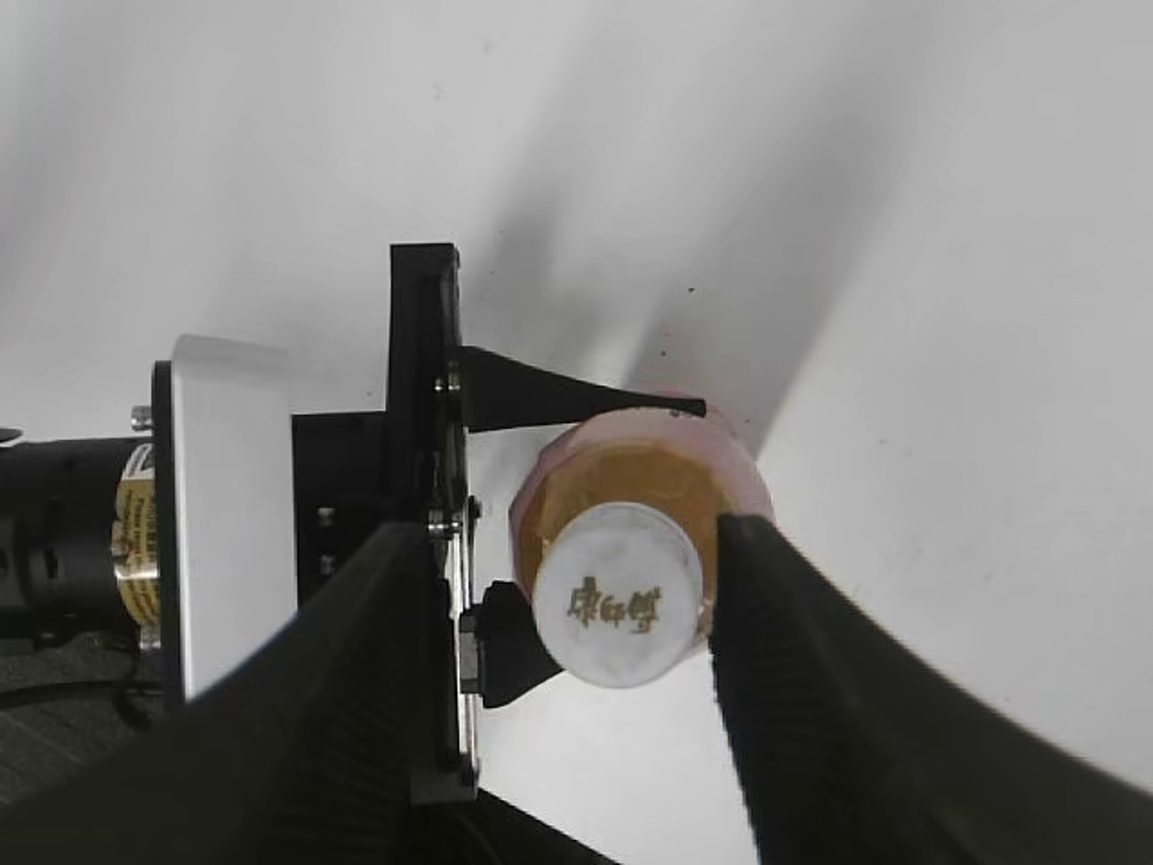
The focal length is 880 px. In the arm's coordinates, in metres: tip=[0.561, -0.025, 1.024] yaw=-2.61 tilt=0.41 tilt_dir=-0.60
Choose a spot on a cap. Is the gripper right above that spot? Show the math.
Cap: pixel (620, 620)
Where the gripper would land: (599, 541)
Offset right in the picture ≈ 0.004 m
Offset up in the picture ≈ -0.013 m
Picture right, in the arm's axes = (cos(yaw), sin(yaw)) = (cos(-2.61), sin(-2.61)) = (-0.862, -0.507)
Picture up, in the arm's axes = (-sin(yaw), cos(yaw)) = (0.507, -0.862)
Move = offset right × picture right + offset up × picture up = 0.004 × (-0.862, -0.507) + (-0.013) × (0.507, -0.862) = (-0.010, 0.009) m
Target = tip + move = (0.561, -0.025) + (-0.010, 0.009) = (0.551, -0.016) m
Length of the move = √((-0.010)² + 0.009²) = 0.013 m
Lined up (within 0.02 m)? 0.013 < 0.02, so yes
